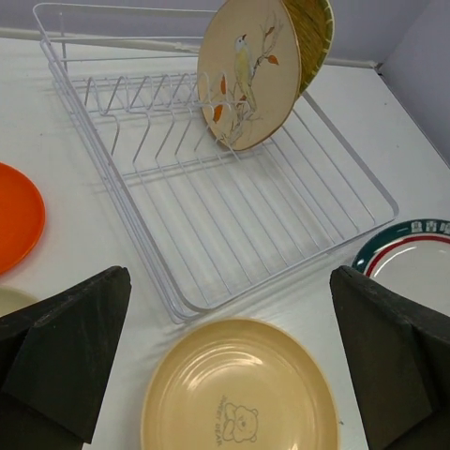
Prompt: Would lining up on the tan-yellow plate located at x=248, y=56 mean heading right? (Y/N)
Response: Y

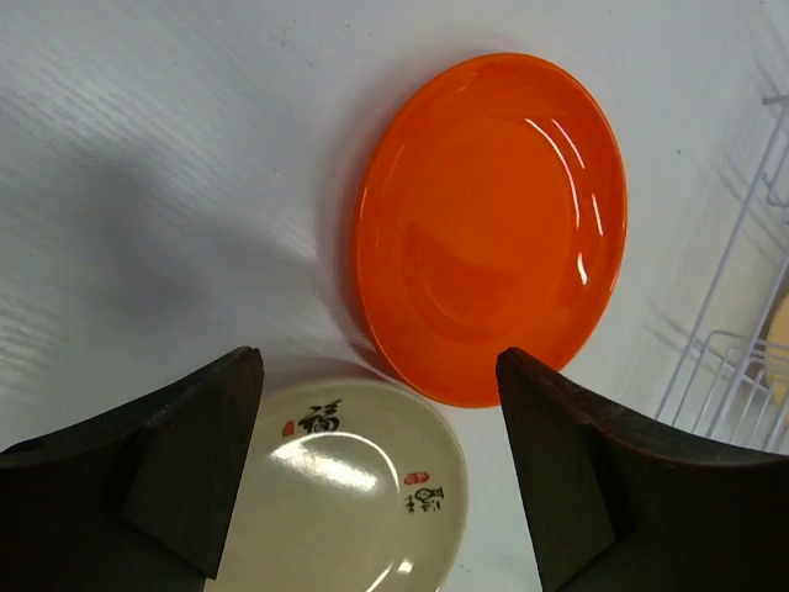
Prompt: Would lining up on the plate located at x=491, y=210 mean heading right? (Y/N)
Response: Y

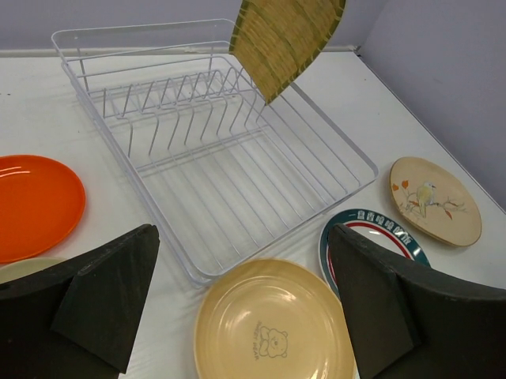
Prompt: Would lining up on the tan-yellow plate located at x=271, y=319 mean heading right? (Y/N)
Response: Y

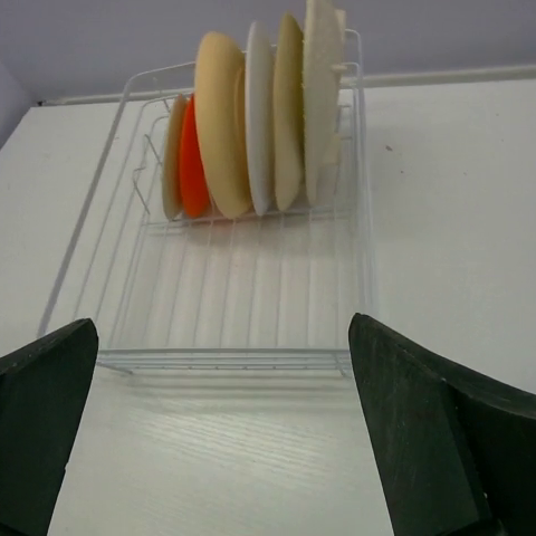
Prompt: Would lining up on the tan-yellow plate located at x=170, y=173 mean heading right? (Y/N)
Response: N

